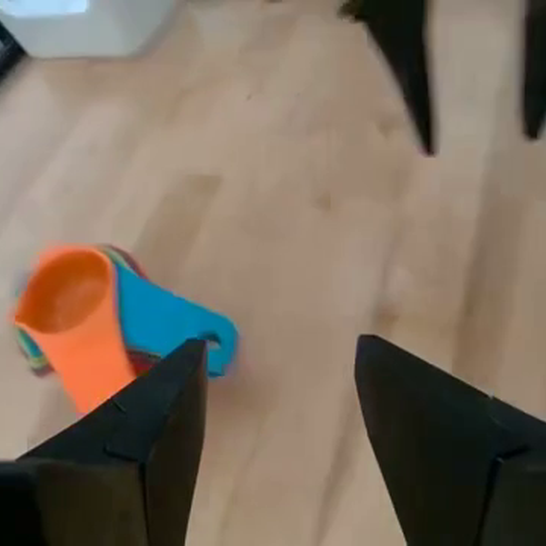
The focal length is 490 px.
Checking the orange cup against the light blue handle, the one nearer my gripper is the light blue handle.
